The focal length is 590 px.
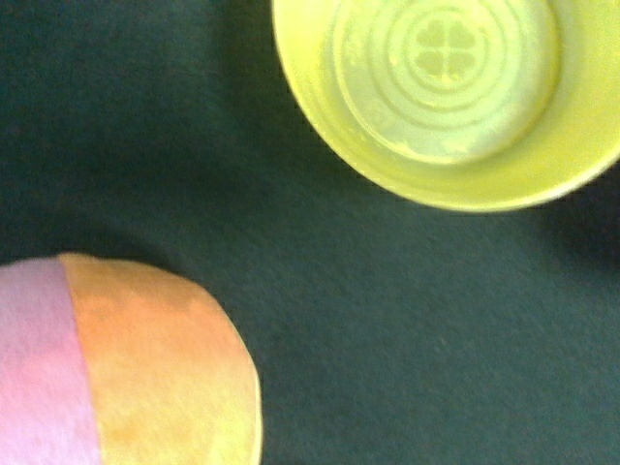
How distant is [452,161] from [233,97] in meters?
0.085

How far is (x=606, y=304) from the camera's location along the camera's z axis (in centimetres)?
21.8

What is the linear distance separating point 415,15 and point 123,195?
12.7 cm

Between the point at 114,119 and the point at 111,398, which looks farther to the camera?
the point at 114,119

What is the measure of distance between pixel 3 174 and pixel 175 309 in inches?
4.35

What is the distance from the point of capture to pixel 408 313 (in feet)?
0.723

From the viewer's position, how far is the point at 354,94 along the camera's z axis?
0.720 feet

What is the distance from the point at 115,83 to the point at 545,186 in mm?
157

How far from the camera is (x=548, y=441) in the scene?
21.9 cm

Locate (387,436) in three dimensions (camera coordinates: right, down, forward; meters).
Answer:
(0.028, 0.076, 0.221)

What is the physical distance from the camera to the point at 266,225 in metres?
0.222

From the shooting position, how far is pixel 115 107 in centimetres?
22.4

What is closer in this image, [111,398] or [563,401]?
[111,398]

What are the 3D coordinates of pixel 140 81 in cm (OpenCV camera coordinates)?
(-6.4, -5.7, 22.3)

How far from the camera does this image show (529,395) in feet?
0.719

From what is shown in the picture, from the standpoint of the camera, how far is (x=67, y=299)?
146 mm

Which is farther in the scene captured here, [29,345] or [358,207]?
[358,207]

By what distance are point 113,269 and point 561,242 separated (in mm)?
157

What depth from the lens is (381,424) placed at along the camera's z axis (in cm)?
22.1

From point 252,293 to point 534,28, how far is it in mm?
143

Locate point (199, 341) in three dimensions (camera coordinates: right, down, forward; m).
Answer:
(-0.030, 0.029, 0.159)
